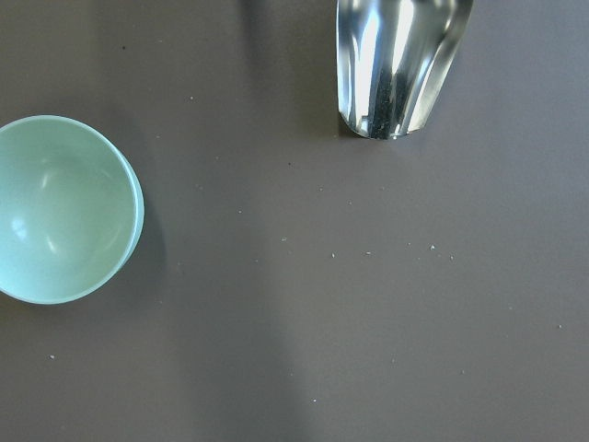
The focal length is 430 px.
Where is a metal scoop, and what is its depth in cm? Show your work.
Position in the image: (401, 61)
Endpoints: (336, 69), (449, 69)
Size in the image = 449 - 336 = 113 px
Physical size ≈ 8.6 cm
Depth = focal length × physical size / size in the image = 430 × 8.6 / 113 = 32.7 cm
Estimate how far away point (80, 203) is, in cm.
35.8
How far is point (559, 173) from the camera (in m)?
0.34
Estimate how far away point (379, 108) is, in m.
0.33
